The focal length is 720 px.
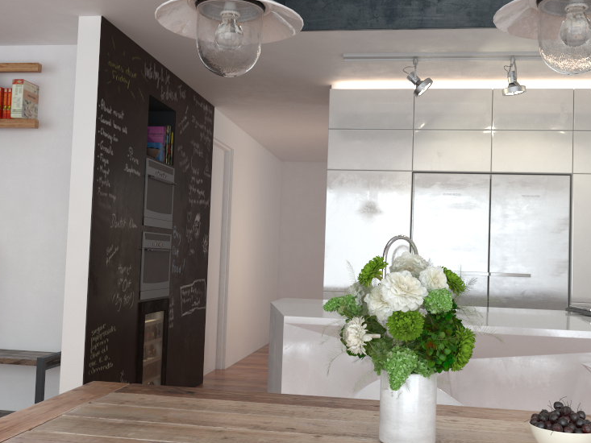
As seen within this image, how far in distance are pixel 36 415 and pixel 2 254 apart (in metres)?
3.19

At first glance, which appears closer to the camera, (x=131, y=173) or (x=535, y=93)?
(x=131, y=173)

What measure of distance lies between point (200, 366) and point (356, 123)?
2.58 meters

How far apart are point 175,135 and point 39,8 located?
64.1 inches

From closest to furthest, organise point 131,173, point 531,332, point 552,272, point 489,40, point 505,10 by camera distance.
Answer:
1. point 505,10
2. point 531,332
3. point 489,40
4. point 131,173
5. point 552,272

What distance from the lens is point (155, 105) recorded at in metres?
5.28

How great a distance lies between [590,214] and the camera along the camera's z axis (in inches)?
200

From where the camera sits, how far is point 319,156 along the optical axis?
375 inches

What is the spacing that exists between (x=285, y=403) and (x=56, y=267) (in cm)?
300

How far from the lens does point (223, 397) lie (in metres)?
2.11

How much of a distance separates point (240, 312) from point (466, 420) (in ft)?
19.8

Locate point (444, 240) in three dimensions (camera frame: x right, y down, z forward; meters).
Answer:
(1.09, 0.14, 5.24)

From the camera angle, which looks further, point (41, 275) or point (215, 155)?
point (215, 155)

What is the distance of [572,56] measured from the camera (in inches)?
63.7

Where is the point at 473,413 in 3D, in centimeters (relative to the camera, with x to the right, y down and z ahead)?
(50, 54, 202)

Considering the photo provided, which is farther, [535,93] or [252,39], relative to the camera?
[535,93]

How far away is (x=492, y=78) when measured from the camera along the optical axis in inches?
205

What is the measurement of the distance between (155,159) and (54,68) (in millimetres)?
891

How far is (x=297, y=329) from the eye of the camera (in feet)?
11.3

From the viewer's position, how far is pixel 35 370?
15.2ft

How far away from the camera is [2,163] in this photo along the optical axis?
474cm

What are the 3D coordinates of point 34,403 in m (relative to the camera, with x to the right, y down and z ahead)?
(-1.69, 1.18, 4.62)

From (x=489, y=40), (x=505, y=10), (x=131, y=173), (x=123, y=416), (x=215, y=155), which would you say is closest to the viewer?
(x=505, y=10)
